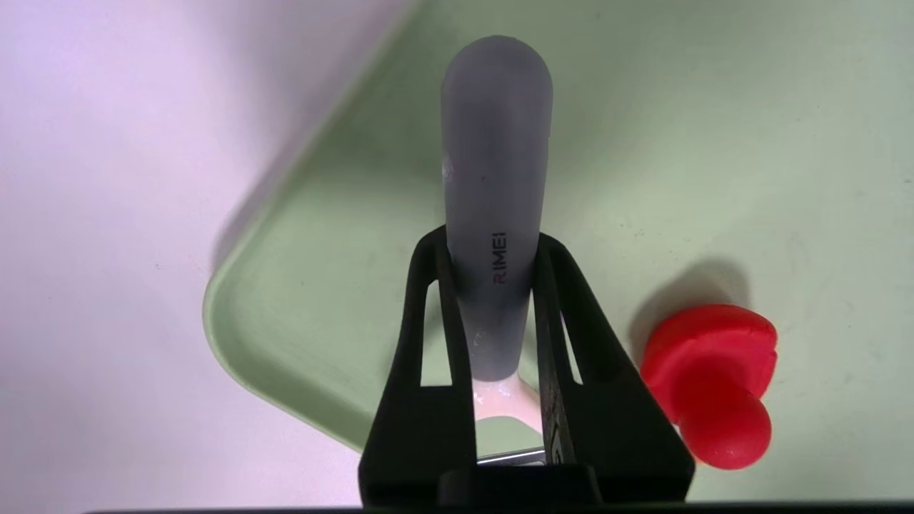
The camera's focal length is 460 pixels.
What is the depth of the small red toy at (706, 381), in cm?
14.7
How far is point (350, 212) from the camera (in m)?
0.15
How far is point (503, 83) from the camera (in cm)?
8.6
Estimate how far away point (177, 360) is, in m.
0.17
